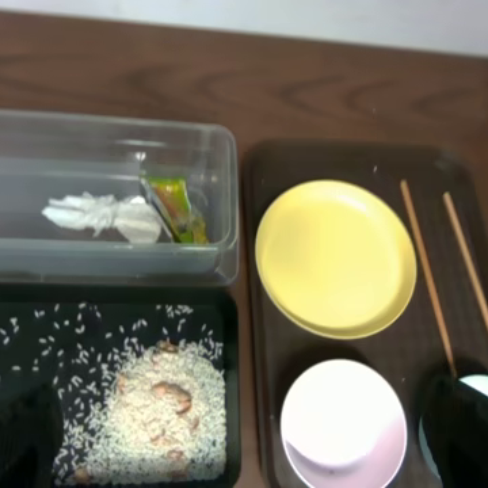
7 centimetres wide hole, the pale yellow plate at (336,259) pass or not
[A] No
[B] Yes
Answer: A
